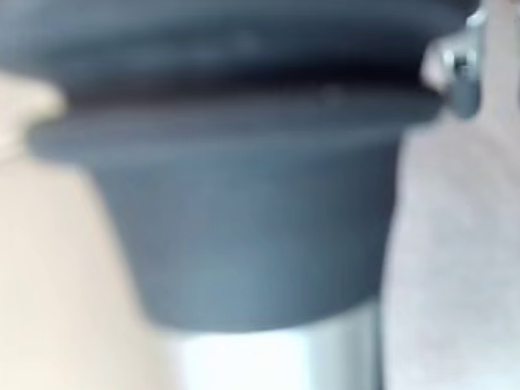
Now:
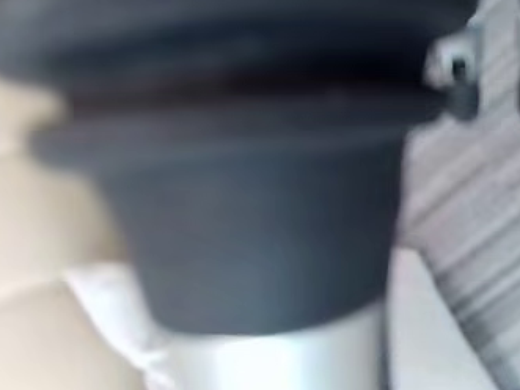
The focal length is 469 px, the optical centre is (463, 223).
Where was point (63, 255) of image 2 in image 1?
out of view
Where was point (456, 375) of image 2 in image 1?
out of view
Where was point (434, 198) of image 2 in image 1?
out of view
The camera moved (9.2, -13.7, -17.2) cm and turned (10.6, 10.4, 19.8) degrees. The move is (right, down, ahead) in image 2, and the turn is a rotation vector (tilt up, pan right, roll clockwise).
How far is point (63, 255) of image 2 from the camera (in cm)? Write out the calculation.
Same point in image 1: out of view, so can't triangulate
Depth ≈ 49.5 cm
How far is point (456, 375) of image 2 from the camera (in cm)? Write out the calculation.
Same point in image 1: out of view, so can't triangulate
Depth ≈ 55.1 cm
